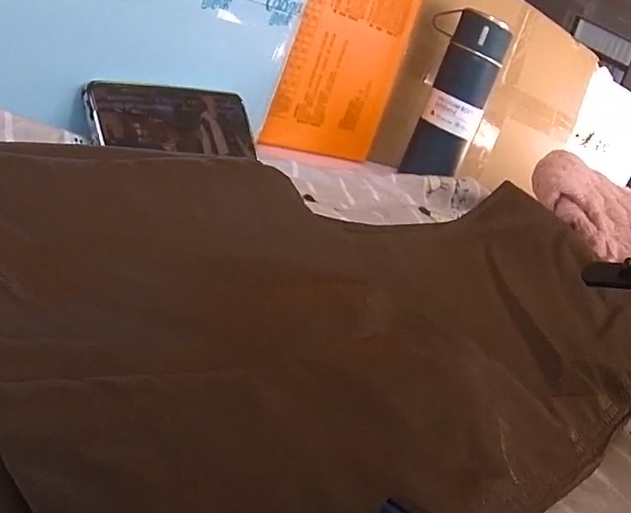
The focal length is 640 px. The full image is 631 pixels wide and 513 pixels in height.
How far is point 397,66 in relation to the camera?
26.65 inches

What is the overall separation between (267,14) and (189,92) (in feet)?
0.329

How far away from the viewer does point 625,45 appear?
17.000 feet

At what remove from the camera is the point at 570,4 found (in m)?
5.297

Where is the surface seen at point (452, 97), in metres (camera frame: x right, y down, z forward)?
(0.153, -0.174, 0.672)

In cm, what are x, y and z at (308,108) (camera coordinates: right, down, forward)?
(-0.3, -14.8, 63.2)

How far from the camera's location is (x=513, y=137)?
86.5cm

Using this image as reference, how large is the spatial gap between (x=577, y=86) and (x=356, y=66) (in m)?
0.440

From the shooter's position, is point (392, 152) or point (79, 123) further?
point (392, 152)

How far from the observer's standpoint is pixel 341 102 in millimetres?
655

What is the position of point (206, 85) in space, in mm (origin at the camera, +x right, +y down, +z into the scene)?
(-75, -126, 451)

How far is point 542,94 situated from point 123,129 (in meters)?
0.675

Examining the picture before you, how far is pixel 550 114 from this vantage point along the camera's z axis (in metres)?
0.885

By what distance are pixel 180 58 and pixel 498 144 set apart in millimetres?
558

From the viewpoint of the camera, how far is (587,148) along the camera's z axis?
1.010m

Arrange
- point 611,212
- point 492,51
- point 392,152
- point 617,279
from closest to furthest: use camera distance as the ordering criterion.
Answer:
1. point 617,279
2. point 611,212
3. point 492,51
4. point 392,152

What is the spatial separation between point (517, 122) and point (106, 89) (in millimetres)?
643

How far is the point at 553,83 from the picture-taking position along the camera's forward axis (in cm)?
85.6

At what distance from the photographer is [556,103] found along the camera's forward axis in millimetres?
880

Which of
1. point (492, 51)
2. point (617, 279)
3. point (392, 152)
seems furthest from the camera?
point (392, 152)

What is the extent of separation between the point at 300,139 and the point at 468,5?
27.2 cm

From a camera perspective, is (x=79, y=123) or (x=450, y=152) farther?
(x=450, y=152)
